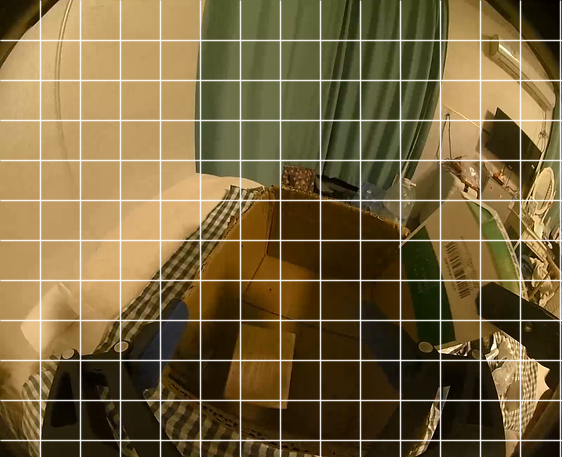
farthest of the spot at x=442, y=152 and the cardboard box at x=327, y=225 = The spot at x=442, y=152
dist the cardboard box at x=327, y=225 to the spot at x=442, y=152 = 1.776 m
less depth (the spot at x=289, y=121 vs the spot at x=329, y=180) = The spot at x=289, y=121
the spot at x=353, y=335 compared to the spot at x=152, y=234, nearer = The spot at x=353, y=335
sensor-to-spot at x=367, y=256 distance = 0.312 m
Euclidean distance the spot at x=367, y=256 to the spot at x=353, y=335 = 0.122 m
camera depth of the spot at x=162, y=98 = 0.328 m
